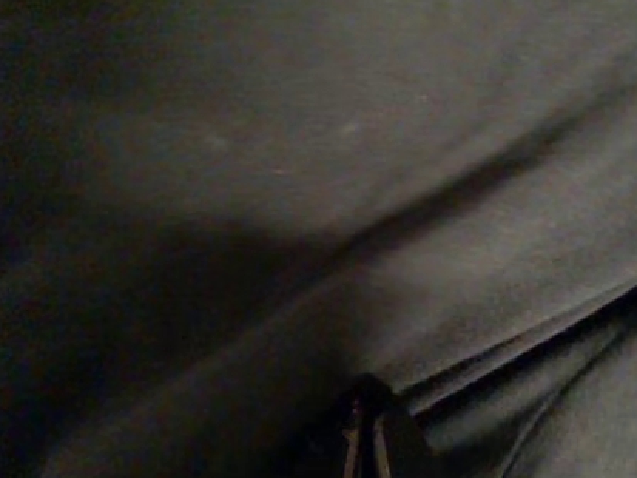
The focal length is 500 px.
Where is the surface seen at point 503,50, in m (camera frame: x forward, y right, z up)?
(0.120, 0.046, 0.047)

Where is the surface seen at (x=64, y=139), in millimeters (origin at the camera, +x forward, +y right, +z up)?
(104, -50, 20)

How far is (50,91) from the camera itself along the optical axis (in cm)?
10.2

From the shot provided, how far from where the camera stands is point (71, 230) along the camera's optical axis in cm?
10.3

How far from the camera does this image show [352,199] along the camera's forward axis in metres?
0.110

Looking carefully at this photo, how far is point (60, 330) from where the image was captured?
0.099 meters

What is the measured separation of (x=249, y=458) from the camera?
0.319 ft

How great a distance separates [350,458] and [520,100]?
0.094 meters

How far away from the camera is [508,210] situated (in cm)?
11.6

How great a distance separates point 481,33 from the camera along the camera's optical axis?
4.67 inches

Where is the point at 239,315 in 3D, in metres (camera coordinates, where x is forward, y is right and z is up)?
(0.104, -0.016, -0.016)

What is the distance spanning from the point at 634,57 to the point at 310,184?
3.74 inches

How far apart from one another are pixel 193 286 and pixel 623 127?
114 mm

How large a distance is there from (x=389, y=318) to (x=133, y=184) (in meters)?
0.060

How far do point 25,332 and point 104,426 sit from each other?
23 millimetres

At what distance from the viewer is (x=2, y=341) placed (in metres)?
0.096

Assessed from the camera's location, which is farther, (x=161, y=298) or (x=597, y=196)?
(x=597, y=196)

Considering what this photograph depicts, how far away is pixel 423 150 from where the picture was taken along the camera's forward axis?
114 millimetres

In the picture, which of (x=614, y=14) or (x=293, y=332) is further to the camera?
(x=614, y=14)

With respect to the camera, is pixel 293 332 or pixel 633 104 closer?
pixel 293 332

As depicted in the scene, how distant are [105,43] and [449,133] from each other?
0.246 feet
